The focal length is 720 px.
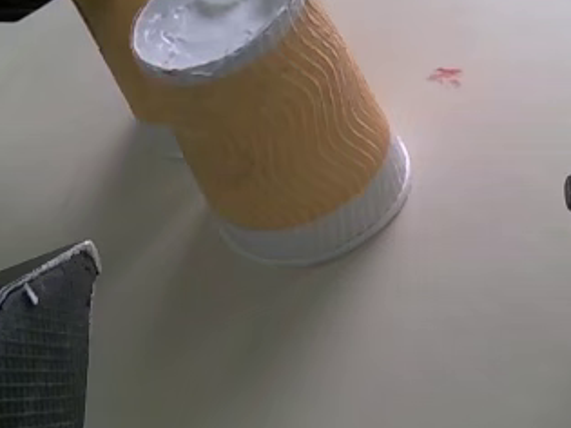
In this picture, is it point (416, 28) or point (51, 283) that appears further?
point (416, 28)

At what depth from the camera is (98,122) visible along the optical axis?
31.5 centimetres

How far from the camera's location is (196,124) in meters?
0.206

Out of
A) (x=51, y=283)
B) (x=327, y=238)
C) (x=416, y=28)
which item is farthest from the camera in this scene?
(x=416, y=28)

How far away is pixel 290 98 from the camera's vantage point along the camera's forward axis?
0.651ft

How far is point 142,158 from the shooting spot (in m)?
0.293

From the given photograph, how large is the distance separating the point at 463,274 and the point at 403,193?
3.8 cm

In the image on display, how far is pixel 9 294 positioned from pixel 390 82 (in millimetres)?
218

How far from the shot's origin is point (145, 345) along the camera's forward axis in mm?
239

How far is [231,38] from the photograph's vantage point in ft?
0.620

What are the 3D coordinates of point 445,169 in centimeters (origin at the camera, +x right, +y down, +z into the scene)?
(5.5, -1.5, 24.8)

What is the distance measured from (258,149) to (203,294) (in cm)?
6.2

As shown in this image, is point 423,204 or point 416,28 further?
point 416,28

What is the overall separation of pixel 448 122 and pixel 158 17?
11.3cm

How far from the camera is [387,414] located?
0.675 ft

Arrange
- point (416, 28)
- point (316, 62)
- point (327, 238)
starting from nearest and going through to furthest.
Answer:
point (316, 62)
point (327, 238)
point (416, 28)

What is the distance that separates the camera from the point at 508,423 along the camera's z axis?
0.195 metres

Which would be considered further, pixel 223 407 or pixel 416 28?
pixel 416 28

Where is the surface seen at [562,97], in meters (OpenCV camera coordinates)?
(0.097, -0.041, 0.251)

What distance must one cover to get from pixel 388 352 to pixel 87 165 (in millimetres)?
154

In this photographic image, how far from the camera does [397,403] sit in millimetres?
207

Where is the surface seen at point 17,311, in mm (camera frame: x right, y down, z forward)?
(-30, 11, 79)

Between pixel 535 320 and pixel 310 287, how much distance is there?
7.0cm
